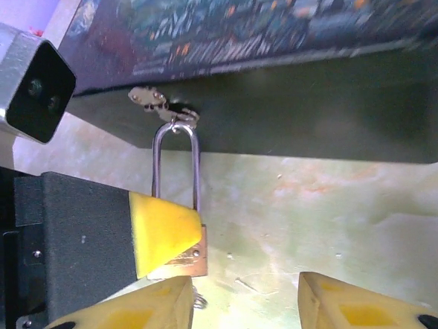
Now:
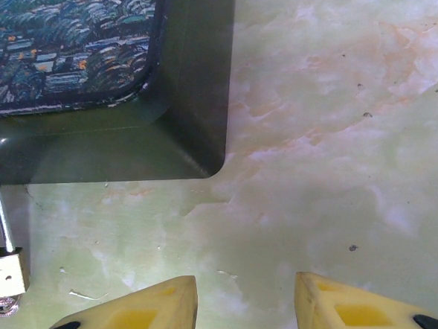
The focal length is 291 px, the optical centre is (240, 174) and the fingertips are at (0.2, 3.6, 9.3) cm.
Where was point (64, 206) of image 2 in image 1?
[234, 192]
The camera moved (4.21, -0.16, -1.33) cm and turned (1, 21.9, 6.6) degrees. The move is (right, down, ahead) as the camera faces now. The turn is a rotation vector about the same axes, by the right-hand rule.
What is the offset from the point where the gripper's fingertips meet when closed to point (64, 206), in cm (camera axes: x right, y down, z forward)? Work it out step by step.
In image 1: (234, 192)
Lens distortion: small
Corrected for the turn = (234, 192) rotated by (-1, -21.9, -6.6) degrees = (119, 206)
Shift in x = 119 - 64 = 55 px
Pixels from centre = 119 - 240 = -121 px
Depth = (focal length * move right - pixels from centre * move ahead) / shift = (291 * 4.21 - (-121) * (-1.33)) / 55 = (1225.11 - 160.93) / 55 = 1064.18 / 55 = 19.3 cm
Right of the camera = (x - centre x) * depth / focal length = (64 - 240) * 19.3 / 291 = -11.7 cm
Down from the camera = (y - centre y) * depth / focal length = (206 - 174) * 19.3 / 291 = 2.1 cm
From the fingertips = (right, down, depth) - fingertips = (-11.7, 2.1, 19.3) - (0.2, 3.6, 9.3) = (-11.9, -1.5, 10.0) cm
If I closed now, would that point be between the fingertips? no
